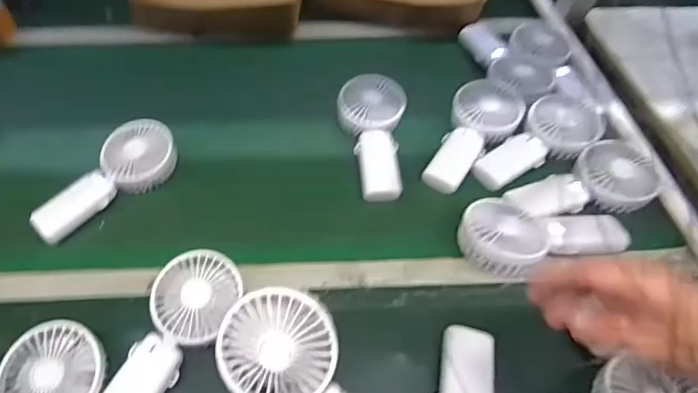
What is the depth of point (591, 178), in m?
0.565
